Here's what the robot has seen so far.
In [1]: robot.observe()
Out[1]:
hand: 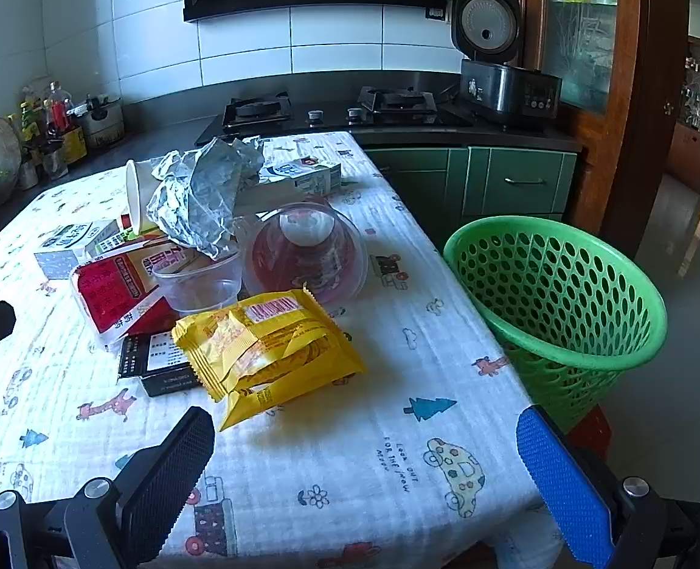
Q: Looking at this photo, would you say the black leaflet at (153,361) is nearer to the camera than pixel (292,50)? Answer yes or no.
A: Yes
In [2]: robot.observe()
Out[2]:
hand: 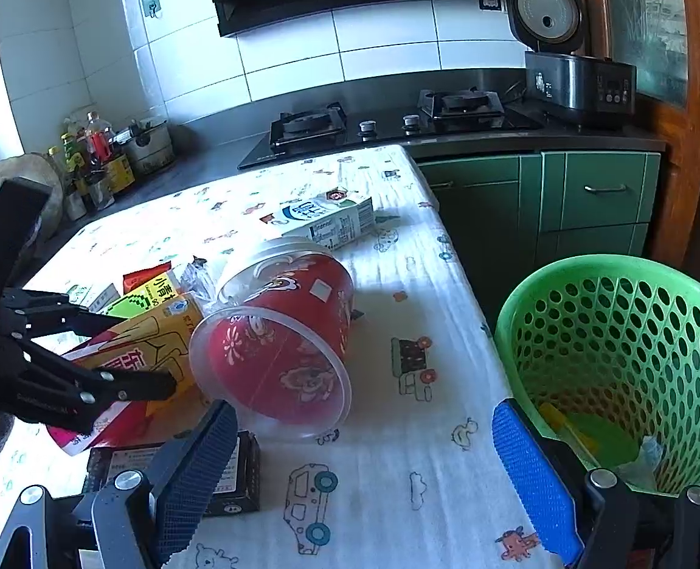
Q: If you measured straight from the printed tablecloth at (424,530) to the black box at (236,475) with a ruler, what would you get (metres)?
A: 0.099
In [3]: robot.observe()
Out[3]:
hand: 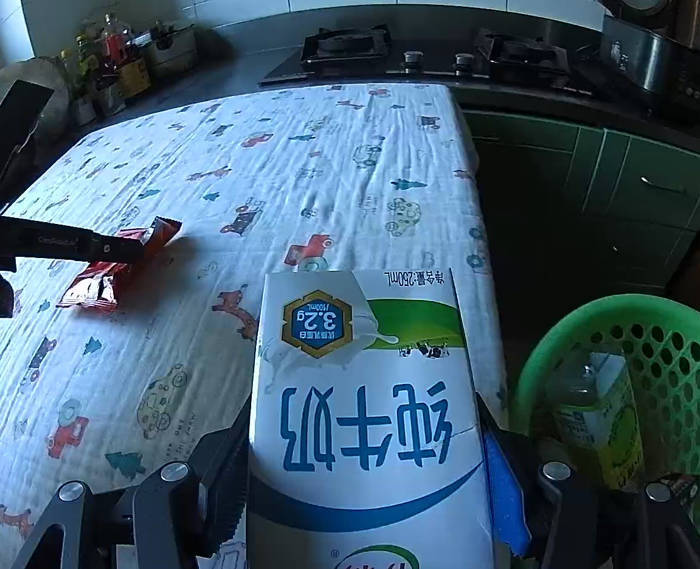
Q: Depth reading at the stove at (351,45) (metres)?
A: 0.757
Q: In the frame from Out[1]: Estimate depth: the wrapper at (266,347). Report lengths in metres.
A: 0.196
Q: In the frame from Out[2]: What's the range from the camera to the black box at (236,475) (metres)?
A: 0.169
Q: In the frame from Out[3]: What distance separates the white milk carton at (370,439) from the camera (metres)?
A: 0.086
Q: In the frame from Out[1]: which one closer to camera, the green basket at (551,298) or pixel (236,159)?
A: pixel (236,159)
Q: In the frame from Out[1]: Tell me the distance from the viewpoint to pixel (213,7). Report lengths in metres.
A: 0.931
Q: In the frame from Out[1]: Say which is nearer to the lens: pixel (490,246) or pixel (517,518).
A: pixel (517,518)
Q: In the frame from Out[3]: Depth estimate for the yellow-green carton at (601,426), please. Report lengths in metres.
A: 0.183
